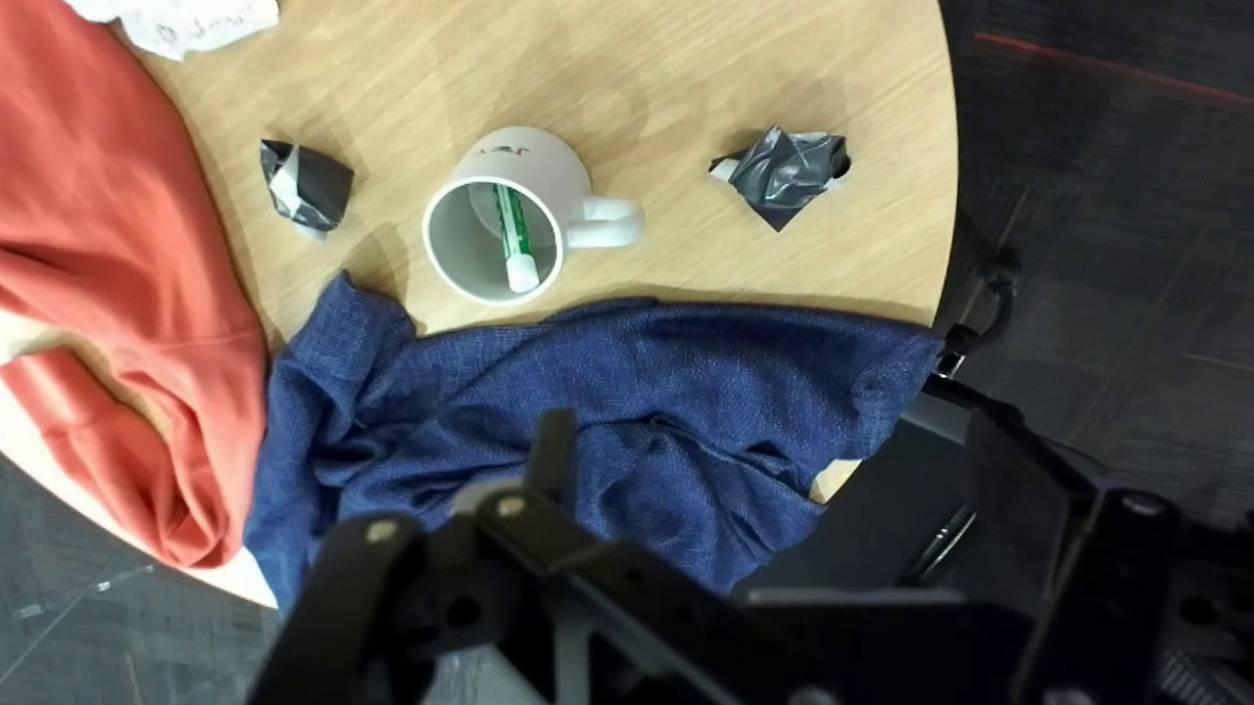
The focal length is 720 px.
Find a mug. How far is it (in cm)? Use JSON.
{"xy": [546, 161], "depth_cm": 46.9}
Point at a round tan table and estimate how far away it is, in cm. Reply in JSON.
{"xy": [628, 78], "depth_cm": 49.0}
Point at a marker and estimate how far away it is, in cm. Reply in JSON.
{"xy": [513, 235], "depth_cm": 46.8}
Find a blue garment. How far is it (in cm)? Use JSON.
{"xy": [638, 391], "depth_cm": 59.4}
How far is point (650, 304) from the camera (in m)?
0.574
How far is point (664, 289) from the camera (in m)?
0.571
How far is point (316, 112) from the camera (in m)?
0.518
